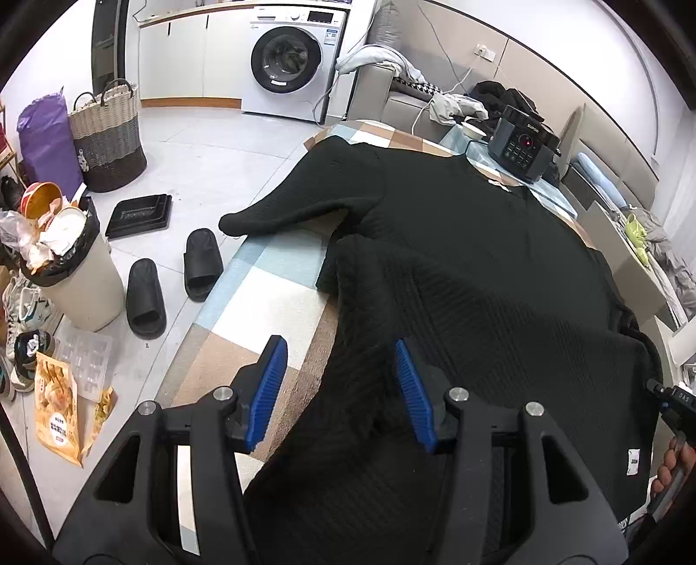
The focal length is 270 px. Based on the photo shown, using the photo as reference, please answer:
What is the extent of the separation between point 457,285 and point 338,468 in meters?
0.164

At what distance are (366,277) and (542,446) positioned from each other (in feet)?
0.498

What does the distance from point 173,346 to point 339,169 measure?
0.671 metres

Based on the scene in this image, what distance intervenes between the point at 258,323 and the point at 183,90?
243.2 cm

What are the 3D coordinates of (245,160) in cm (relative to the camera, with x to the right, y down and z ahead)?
(-52.5, -67.4, 136.5)

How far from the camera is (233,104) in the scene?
1.820 meters

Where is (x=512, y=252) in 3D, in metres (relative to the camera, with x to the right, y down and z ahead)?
(0.249, -0.039, 0.332)

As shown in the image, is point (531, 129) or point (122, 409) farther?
point (531, 129)

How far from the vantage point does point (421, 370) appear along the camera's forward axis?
90 mm

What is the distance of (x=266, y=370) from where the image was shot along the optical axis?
0.297ft

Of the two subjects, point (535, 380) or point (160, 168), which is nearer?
point (535, 380)

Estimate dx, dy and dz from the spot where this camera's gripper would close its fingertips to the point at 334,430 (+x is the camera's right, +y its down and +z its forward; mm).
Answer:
(-2, 57, 18)

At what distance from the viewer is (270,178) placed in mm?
1290

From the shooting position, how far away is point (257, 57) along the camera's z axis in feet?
4.258

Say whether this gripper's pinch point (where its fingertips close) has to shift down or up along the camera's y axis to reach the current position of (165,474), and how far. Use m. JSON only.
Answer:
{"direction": "down", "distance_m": 0.018}

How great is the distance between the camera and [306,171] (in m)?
0.345

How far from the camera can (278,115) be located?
1.816 metres

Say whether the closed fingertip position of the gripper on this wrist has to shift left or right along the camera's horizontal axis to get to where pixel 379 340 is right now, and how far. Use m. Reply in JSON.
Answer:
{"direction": "right", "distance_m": 0.025}

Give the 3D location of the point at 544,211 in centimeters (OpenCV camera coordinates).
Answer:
(47.4, -15.7, 47.9)

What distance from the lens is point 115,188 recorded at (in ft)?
3.370

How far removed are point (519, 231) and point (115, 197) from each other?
1.609 m

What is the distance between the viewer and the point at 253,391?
0.079 meters

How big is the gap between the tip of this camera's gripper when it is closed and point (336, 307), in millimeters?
103

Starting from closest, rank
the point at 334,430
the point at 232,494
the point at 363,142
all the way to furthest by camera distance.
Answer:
the point at 232,494 → the point at 334,430 → the point at 363,142

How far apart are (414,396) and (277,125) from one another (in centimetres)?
208.6

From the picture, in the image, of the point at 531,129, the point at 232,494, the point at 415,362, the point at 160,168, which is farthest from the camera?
the point at 160,168

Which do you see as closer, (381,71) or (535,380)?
(535,380)
